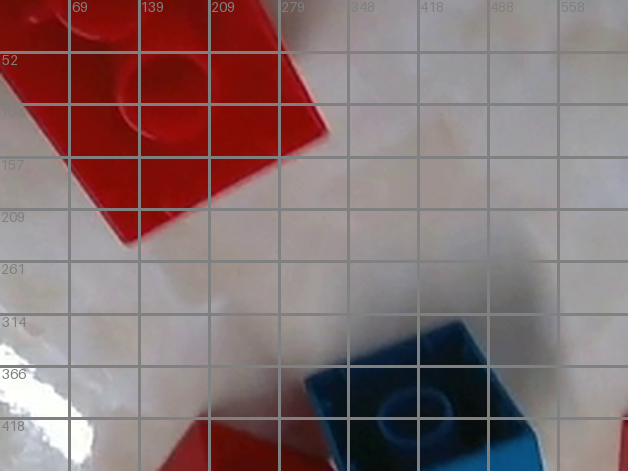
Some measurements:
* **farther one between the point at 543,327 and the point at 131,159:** The point at 543,327
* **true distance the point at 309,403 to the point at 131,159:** 0.075 m
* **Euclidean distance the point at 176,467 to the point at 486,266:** 0.067 m
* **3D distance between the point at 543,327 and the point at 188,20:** 0.101 m
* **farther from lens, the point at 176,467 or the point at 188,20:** The point at 176,467
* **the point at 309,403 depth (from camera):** 0.178 m
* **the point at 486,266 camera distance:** 0.172 m
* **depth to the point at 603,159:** 0.167 m
